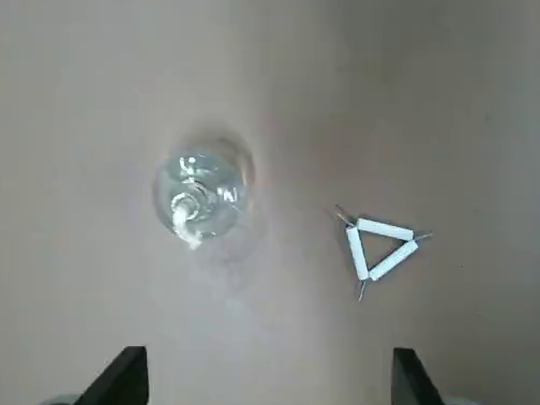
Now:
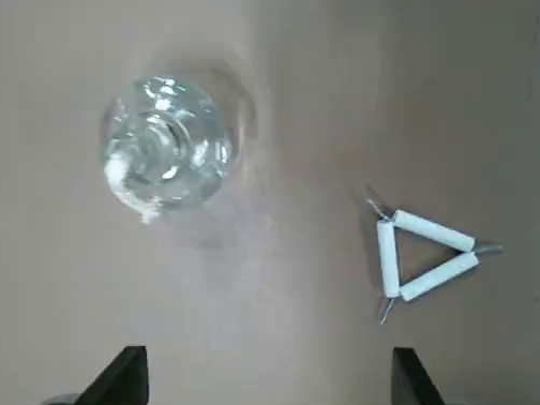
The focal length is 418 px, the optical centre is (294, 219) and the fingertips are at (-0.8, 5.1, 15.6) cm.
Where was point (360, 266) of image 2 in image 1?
[338, 261]
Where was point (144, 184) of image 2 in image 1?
[191, 224]
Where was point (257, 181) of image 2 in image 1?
[260, 213]
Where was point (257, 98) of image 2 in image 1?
[254, 155]
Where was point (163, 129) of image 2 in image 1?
[199, 186]
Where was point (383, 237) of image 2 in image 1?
[351, 238]
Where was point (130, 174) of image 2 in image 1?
[187, 218]
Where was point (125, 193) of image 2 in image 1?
[182, 231]
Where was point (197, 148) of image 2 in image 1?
[221, 195]
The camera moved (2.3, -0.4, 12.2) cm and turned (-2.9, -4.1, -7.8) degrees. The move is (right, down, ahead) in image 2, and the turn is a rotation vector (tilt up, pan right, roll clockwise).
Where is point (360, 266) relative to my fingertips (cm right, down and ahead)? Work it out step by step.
Match in image 1: (338, 261)
Lens distortion: small
Corrected for the turn = (338, 261) rotated by (2.9, 4.1, 7.8) degrees = (363, 248)
Parallax in y = 248 - 266 = -18 px
Pixels from centre = 248 - 219 = 29 px
Depth = (focal length × move down - pixels from centre × move ahead) / parallax = (418 × (-0.4) - 29 × 12.2) / (-18) = (-167.2 - 353.8) / (-18) = -521 / (-18) = 28.9 cm
Right of the camera = (x - centre x) × depth / focal length = (360 - 294) × 28.9 / 418 = 4.6 cm
Down from the camera = (y - centre y) × depth / focal length = (266 - 219) × 28.9 / 418 = 3.2 cm
Offset = (right, down, depth) - fingertips = (4.6, 3.2, 28.9) - (-0.8, 5.1, 15.6) = (5.4, -1.9, 13.3) cm
Is that point where the fingertips would close? no
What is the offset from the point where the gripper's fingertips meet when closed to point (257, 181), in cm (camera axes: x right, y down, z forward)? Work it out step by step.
Match in image 1: (260, 213)
Lens distortion: small
Corrected for the turn = (260, 213) rotated by (2.9, 4.1, 7.8) degrees = (292, 189)
Parallax in x = 292 - 257 = 35 px
Pixels from centre = 292 - 294 = -2 px
Depth = (focal length × move right - pixels from centre × move ahead) / parallax = (418 × 2.3 - (-2) × 12.2) / 35 = (961.4 - (-24.4)) / 35 = 985.8 / 35 = 28.2 cm
Right of the camera = (x - centre x) × depth / focal length = (257 - 294) × 28.2 / 418 = -2.5 cm
Down from the camera = (y - centre y) × depth / focal length = (181 - 219) × 28.2 / 418 = -2.6 cm
Offset = (right, down, depth) - fingertips = (-2.5, -2.6, 28.2) - (-0.8, 5.1, 15.6) = (-1.7, -7.7, 12.6) cm
Is that point where the fingertips would close? no
